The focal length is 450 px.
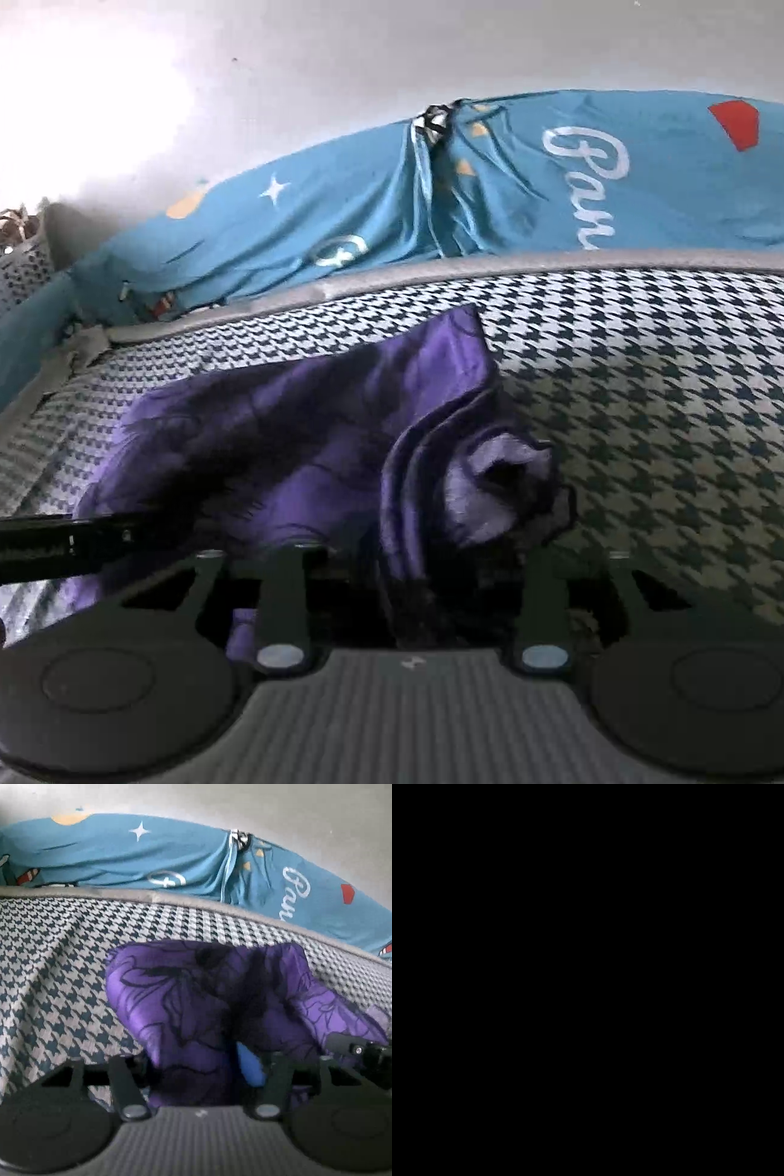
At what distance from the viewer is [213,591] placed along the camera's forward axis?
73 millimetres

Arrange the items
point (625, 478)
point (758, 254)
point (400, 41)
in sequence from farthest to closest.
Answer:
point (400, 41)
point (758, 254)
point (625, 478)

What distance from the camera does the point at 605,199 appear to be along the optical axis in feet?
1.216

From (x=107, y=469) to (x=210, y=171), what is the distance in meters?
0.573

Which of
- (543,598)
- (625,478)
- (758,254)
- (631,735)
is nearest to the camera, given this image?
(631,735)

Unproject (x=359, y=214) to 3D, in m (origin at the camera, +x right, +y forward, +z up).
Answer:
(-0.037, 0.469, 0.195)

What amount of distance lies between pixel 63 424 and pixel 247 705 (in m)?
0.574

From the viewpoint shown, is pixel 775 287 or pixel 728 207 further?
pixel 728 207

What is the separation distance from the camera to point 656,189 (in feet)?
1.132

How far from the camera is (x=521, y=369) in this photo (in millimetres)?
284

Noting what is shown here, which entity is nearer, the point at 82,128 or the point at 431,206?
the point at 431,206

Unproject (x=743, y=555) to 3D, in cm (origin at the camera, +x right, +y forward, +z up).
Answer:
(14.6, 13.5, -6.6)

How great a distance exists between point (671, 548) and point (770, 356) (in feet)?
0.559

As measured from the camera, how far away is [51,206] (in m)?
0.722

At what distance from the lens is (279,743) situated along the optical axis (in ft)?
0.128

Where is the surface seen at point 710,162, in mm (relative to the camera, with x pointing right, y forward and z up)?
(302, 312, 227)

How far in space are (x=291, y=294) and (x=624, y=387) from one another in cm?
39.3

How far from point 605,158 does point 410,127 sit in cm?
20.4

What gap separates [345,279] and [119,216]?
1.801 feet

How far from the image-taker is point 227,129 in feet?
1.807

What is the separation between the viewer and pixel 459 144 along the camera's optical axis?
15.95 inches

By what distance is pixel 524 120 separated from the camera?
37.6cm

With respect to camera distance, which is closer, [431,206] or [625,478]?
[625,478]
